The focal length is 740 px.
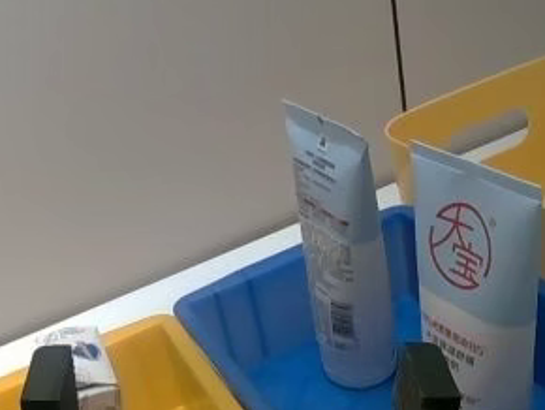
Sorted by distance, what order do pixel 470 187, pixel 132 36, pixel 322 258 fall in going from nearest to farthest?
1. pixel 470 187
2. pixel 322 258
3. pixel 132 36

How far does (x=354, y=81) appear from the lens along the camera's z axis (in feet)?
2.29

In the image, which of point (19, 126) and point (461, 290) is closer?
point (461, 290)

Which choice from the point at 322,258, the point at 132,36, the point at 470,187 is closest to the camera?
the point at 470,187

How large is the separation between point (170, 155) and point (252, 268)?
165 mm

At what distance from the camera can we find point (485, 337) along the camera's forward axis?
0.34 meters

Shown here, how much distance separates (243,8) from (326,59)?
96 millimetres

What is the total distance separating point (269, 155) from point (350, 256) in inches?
10.59

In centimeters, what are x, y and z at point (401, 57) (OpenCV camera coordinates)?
(11.4, -13.1, 69.5)

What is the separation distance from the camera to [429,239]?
1.154ft

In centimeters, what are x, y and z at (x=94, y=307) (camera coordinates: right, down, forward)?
(-15.1, 8.6, 61.2)

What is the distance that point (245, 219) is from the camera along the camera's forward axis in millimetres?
675

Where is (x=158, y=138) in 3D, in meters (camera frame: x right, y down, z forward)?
(-0.093, -0.053, 0.604)

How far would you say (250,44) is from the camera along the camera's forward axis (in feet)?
2.05

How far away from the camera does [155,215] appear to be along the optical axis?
0.62m

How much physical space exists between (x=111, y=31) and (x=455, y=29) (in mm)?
321

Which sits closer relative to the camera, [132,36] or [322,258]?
[322,258]

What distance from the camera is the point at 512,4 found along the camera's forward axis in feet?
2.38

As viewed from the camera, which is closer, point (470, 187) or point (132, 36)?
point (470, 187)

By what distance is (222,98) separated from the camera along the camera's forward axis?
626 mm

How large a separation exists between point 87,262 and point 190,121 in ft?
0.47

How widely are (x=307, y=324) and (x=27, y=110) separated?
0.26 metres

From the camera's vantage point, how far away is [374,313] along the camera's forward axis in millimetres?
436
